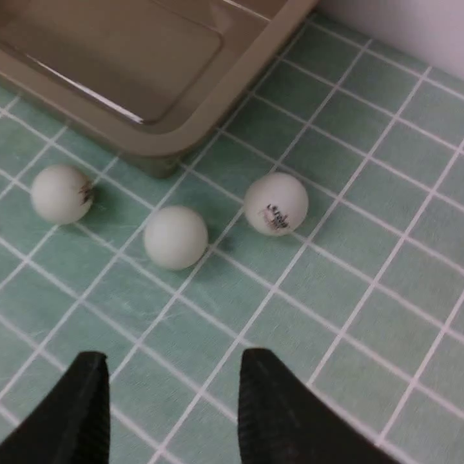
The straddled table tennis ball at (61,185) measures 3.3 centimeters across.
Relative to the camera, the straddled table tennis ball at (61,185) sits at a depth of 31.6 centimeters.
